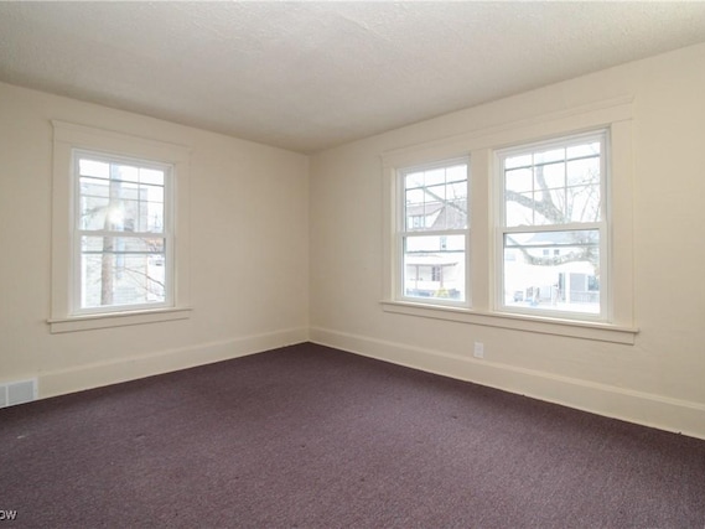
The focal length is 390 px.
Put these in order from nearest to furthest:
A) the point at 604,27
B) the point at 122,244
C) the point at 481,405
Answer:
the point at 604,27, the point at 481,405, the point at 122,244

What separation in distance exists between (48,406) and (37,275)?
1061mm

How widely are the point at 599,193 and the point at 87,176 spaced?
4294mm

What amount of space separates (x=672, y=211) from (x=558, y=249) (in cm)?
75

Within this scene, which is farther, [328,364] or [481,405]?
[328,364]

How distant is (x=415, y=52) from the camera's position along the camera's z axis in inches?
102

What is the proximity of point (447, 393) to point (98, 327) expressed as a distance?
10.3ft

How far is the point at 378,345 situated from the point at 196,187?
8.61 ft

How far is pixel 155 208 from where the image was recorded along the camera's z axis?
3860mm

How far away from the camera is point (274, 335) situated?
4820 millimetres

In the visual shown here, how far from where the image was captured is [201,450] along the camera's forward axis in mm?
2320

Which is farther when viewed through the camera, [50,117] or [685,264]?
[50,117]

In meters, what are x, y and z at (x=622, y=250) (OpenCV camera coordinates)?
(1.92, -0.10, 2.79)

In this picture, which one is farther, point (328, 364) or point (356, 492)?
point (328, 364)

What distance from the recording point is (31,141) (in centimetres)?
309

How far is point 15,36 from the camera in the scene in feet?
7.69

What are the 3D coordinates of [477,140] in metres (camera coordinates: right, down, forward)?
(1.13, -1.12, 3.52)

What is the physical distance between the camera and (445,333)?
12.4 feet

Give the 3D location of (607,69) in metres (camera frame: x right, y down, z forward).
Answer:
(1.85, -1.41, 2.84)

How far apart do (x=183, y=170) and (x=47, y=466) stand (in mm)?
2809

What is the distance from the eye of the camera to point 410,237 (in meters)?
4.17

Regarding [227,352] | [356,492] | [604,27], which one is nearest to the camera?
[356,492]

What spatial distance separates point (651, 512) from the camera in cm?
182
